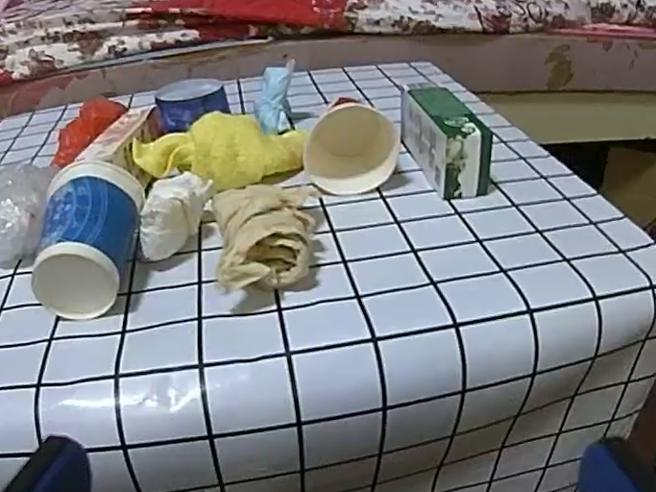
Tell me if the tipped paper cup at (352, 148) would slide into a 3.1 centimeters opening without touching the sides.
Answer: no
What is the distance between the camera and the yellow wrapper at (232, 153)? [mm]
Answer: approximately 444 millimeters
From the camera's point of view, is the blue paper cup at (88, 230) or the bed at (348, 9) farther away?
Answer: the bed
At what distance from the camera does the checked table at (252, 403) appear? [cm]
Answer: approximately 29.1 centimeters
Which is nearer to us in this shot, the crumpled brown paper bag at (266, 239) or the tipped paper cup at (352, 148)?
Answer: the crumpled brown paper bag
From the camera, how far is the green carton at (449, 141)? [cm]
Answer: approximately 40.6 centimeters
